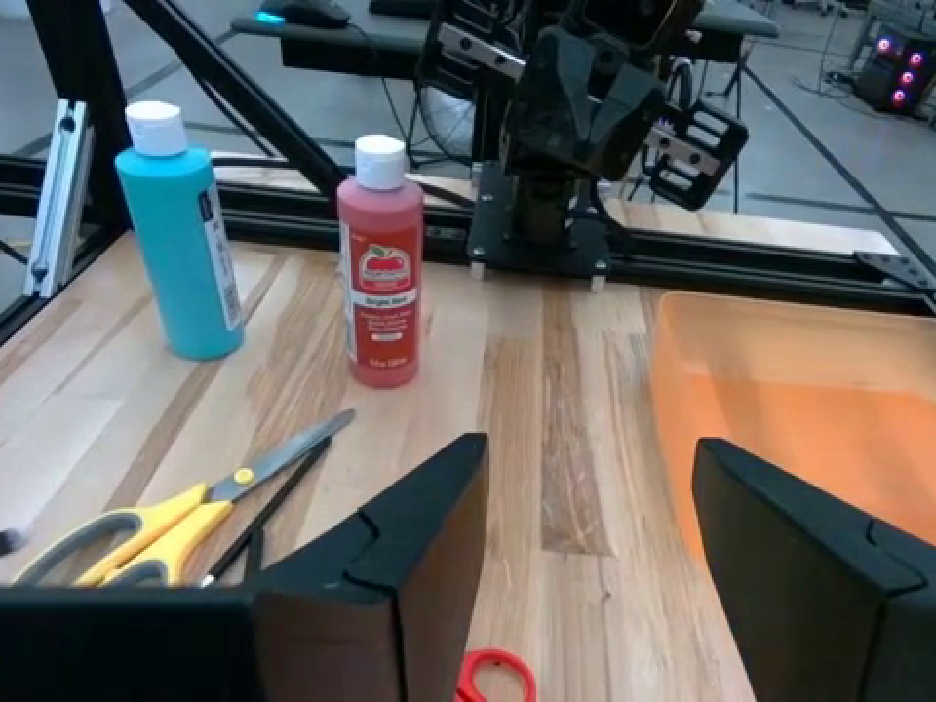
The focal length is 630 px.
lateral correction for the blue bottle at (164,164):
Left.
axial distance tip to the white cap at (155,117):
0.27 metres.
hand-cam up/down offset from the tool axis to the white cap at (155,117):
0.06 metres up.
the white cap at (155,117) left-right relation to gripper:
Left.
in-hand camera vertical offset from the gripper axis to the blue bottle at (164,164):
0.03 metres up.
